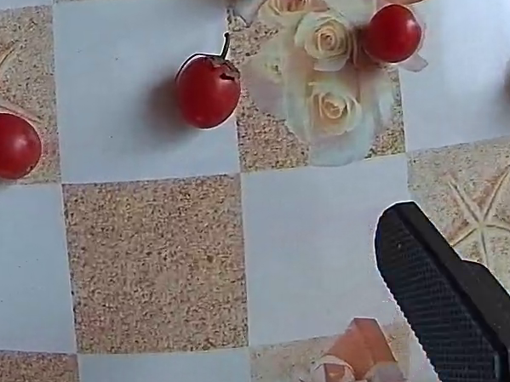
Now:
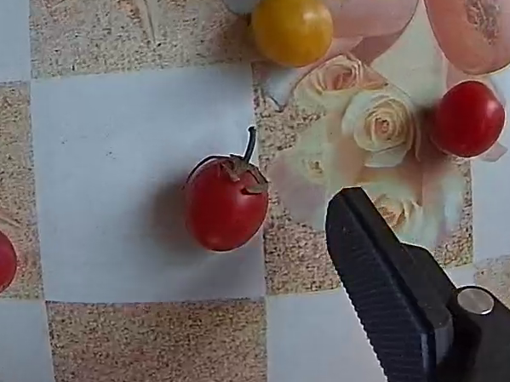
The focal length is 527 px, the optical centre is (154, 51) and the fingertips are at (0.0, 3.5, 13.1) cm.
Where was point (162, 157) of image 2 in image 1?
[157, 60]
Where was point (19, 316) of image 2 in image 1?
[39, 199]
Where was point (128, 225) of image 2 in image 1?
[131, 114]
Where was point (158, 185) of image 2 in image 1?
[155, 82]
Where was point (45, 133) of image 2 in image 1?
[64, 44]
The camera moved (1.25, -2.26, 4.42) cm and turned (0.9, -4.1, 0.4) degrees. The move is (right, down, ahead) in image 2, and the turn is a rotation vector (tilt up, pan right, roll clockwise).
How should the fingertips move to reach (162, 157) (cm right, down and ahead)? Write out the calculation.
Match in image 1: (157, 60)
Lens distortion: small
Corrected for the turn = (157, 60) rotated by (-0.9, 4.1, -0.4) degrees = (195, 68)
Shift in y = 68 − 157 = -89 px
Pixels from centre = 68 − 51 = 17 px
Depth = (focal length × move down − pixels from centre × move ahead) / shift = (527 × (-2.26) − 17 × 4.42) / (-89) = (-1191.02 − 75.14) / (-89) = -1266.16 / (-89) = 14.2 cm
Right of the camera = (x − centre x) × depth / focal length = (162 − 154) × 14.2 / 527 = 0.2 cm
Down from the camera = (y − centre y) × depth / focal length = (157 − 51) × 14.2 / 527 = 2.9 cm
From the fingertips = (right, down, depth) − fingertips = (0.2, 2.9, 14.2) − (0.0, 3.5, 13.1) = (0.2, -0.6, 1.1) cm
Would closing now pinch that exact spot? maybe
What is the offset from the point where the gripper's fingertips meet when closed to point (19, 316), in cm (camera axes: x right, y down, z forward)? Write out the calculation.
Match in image 1: (39, 199)
Lens distortion: too large to triangulate
Depth ≈ 14.0 cm
Right of the camera ≈ -4.1 cm
Down from the camera ≈ 8.0 cm
From the fingertips = (right, down, depth) − fingertips = (-4.1, 8.0, 14.0) − (0.0, 3.5, 13.1) = (-4.1, 4.5, 0.9) cm
Would closing now pinch that exact spot? no
